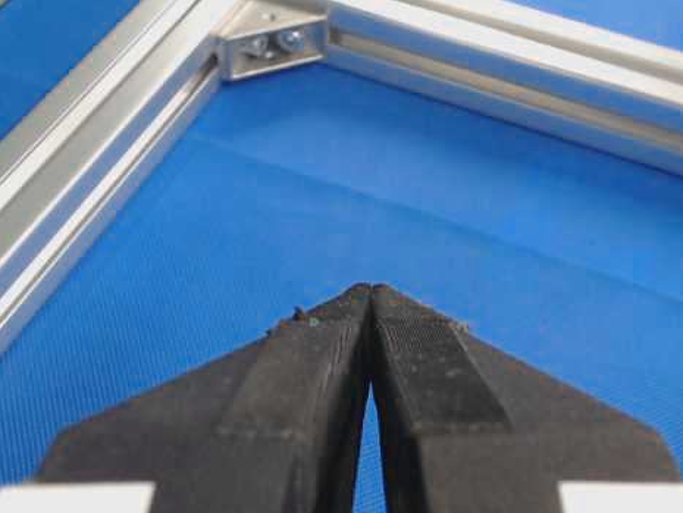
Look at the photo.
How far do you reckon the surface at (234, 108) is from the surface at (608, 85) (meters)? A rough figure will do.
0.13 meters
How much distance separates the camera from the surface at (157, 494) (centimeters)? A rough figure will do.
7 centimeters
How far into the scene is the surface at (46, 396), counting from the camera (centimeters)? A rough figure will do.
25 centimeters
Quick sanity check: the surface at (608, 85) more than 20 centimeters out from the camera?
yep
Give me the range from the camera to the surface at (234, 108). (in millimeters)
334 millimeters
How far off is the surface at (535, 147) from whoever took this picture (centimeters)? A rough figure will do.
33 centimeters
